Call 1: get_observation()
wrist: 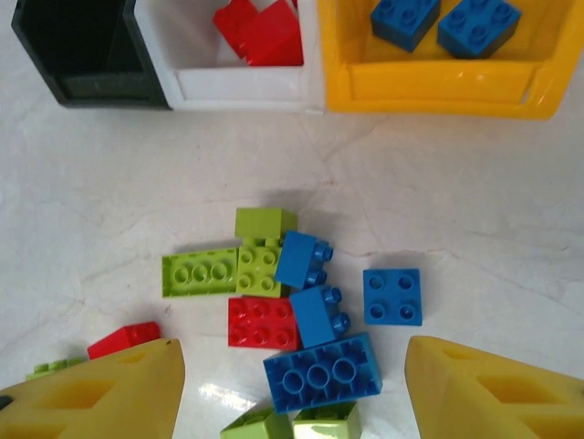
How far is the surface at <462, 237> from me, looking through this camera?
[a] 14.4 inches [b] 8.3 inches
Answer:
[b] 8.3 inches
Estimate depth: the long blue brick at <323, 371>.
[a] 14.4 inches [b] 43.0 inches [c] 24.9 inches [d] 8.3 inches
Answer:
[d] 8.3 inches
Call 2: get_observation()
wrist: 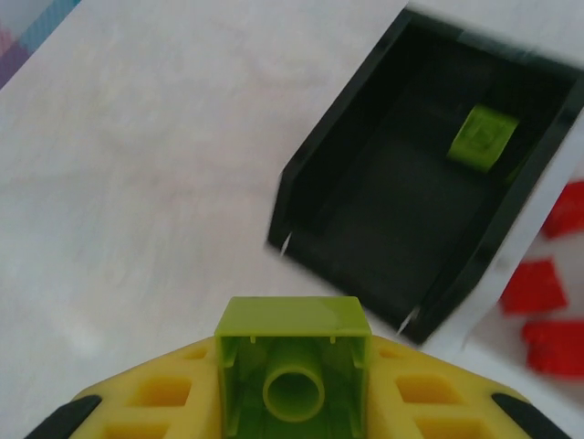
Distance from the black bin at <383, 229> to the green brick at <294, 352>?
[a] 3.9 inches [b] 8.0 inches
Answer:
[b] 8.0 inches
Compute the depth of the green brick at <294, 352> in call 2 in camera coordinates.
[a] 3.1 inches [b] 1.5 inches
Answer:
[a] 3.1 inches
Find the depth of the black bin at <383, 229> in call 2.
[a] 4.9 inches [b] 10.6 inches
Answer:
[b] 10.6 inches
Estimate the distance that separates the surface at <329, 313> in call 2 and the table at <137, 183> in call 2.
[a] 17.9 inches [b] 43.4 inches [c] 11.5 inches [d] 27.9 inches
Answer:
[c] 11.5 inches
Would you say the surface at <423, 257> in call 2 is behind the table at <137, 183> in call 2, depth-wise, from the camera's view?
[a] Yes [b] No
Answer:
[b] No
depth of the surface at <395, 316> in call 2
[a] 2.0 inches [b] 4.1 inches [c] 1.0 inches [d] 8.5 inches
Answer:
[d] 8.5 inches
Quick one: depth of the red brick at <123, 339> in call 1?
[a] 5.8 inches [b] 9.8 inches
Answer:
[b] 9.8 inches
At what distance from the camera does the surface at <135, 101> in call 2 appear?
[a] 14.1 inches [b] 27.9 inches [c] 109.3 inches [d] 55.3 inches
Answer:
[a] 14.1 inches
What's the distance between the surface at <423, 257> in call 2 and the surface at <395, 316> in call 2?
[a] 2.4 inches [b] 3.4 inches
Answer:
[a] 2.4 inches
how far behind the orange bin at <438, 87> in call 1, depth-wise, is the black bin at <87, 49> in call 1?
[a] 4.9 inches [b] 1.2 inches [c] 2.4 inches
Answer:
[a] 4.9 inches
